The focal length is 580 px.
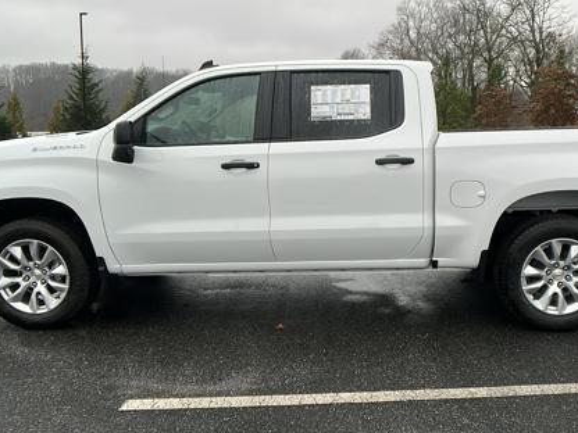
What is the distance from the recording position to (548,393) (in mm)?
3296

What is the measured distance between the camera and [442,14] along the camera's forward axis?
49252 millimetres

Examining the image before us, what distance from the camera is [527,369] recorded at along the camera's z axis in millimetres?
3631

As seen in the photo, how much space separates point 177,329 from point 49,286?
1.04m

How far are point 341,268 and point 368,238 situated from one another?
0.34m

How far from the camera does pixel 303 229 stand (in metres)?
4.28

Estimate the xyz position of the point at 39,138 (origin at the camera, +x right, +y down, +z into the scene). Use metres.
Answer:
(-1.92, -0.60, 4.65)

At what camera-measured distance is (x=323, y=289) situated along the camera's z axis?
18.5 feet

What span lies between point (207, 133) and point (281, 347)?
65.2 inches

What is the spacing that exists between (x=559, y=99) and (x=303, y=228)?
2491 centimetres

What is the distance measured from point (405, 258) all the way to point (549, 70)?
25.6 m

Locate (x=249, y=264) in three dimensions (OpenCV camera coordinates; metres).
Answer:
(-0.30, 0.36, 4.43)

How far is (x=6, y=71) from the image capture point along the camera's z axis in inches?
2580

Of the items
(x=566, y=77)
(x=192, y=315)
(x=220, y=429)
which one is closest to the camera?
(x=220, y=429)

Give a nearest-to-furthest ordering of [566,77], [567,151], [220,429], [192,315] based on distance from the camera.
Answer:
1. [220,429]
2. [567,151]
3. [192,315]
4. [566,77]

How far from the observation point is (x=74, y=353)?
4207 millimetres

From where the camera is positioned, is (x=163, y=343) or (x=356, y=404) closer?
(x=356, y=404)

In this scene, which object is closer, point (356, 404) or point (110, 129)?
point (356, 404)

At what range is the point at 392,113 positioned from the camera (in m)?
4.29

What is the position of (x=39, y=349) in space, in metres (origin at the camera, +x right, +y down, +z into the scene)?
(-1.79, 0.96, 4.31)

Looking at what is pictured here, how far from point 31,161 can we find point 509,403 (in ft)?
12.1

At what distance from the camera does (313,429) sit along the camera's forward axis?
9.90 feet

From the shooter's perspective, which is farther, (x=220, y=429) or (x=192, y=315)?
(x=192, y=315)
